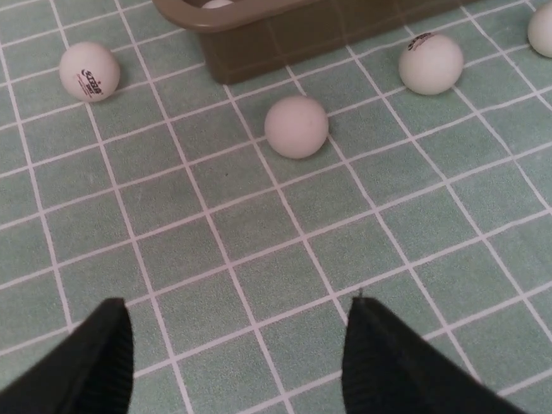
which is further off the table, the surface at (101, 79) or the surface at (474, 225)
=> the surface at (101, 79)
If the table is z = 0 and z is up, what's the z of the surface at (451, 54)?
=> 1.3 in
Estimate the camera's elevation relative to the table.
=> 12.2 in
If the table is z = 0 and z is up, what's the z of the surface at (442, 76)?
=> 1.0 in
